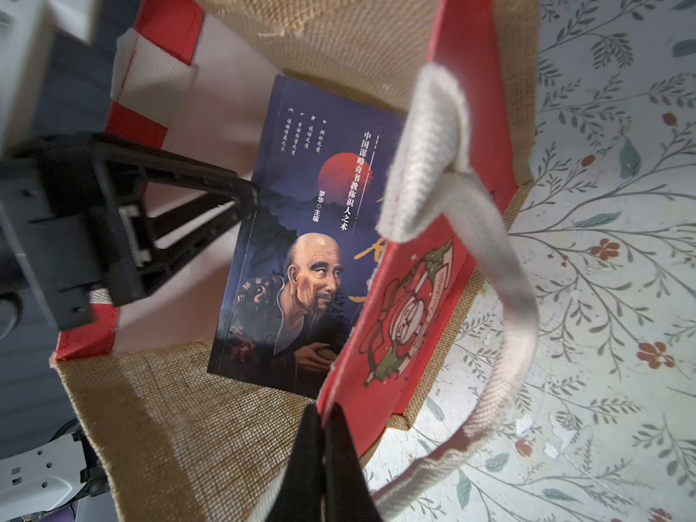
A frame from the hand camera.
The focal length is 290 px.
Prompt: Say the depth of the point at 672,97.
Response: It's about 236 millimeters away.

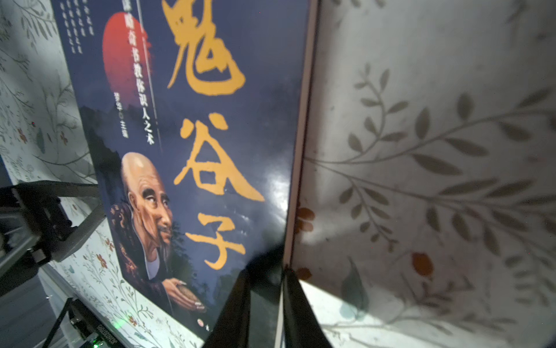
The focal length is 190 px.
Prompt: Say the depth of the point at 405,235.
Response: It's about 69 millimeters away.

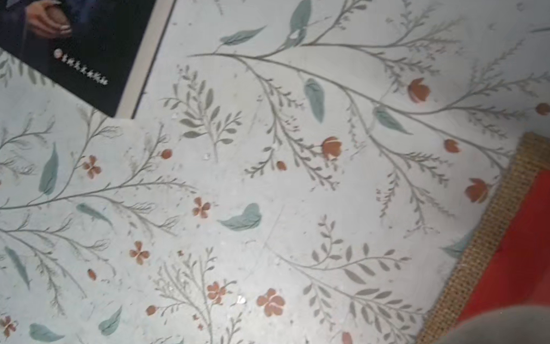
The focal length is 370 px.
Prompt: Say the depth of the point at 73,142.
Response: It's about 258 millimeters away.

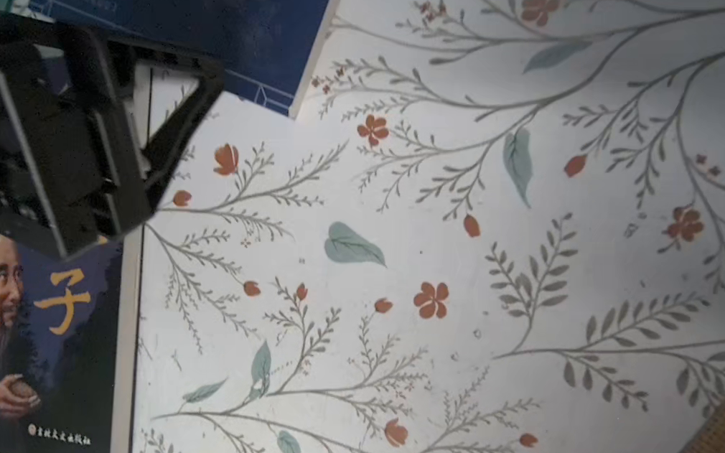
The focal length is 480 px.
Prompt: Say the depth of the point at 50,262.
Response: It's about 268 millimeters away.

